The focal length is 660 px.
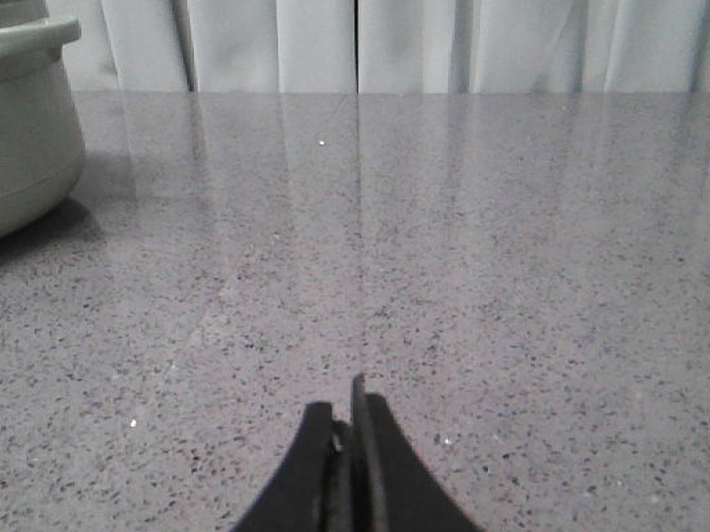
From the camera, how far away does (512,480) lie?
0.218 m

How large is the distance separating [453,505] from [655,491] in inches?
6.42

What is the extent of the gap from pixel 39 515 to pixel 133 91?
0.667 meters

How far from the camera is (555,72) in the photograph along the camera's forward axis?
0.726 metres

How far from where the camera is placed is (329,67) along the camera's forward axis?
75.2 centimetres

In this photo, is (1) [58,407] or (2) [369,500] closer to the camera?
(2) [369,500]

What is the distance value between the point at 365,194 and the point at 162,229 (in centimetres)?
14.1

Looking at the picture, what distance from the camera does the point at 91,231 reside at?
0.408 metres

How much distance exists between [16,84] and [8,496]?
0.760 feet

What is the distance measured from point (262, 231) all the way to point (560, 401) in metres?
0.215

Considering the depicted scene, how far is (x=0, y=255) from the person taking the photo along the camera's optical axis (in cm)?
37.8

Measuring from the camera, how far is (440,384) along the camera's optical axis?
0.865 ft

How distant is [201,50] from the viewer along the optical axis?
75.6cm

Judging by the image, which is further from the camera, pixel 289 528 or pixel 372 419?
pixel 372 419

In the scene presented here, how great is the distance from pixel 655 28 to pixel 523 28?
0.131m

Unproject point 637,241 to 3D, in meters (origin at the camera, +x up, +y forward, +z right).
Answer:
(0.014, 0.382, 0.160)

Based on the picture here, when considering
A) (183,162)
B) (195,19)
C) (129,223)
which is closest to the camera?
(129,223)

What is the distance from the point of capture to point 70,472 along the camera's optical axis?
0.731ft

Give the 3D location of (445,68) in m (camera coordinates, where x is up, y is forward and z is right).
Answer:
(0.219, 0.737, 0.101)

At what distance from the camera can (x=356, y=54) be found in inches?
29.38

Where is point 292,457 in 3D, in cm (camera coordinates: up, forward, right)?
(-2.7, 9.1, -0.9)

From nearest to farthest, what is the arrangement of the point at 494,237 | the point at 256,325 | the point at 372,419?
the point at 372,419 < the point at 256,325 < the point at 494,237

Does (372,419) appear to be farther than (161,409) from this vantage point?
No
